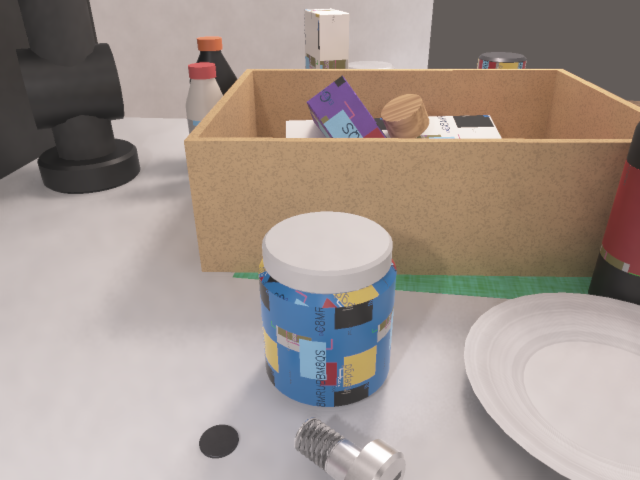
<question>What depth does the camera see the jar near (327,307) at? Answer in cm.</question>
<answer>27.5</answer>
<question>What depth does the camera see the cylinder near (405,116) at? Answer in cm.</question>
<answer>50.9</answer>
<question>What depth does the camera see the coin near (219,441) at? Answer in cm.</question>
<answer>29.3</answer>
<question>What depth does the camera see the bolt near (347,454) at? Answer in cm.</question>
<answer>25.4</answer>
